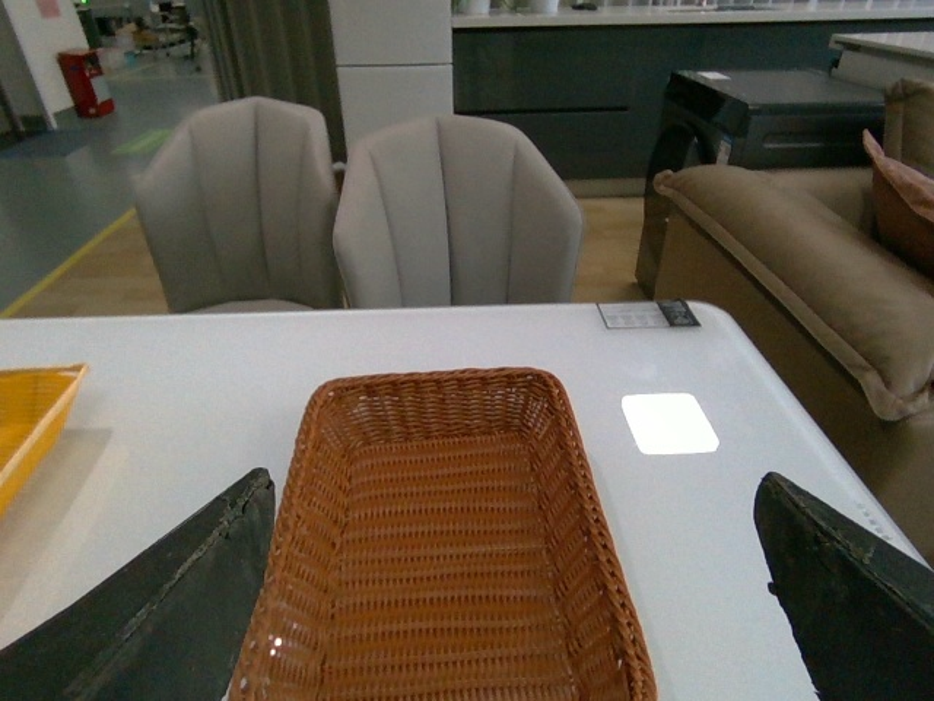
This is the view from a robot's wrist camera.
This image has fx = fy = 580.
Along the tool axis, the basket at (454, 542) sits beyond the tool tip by 10.4 in.
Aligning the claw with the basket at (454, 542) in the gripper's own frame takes 0.7 in to the left and 12.0 in down.
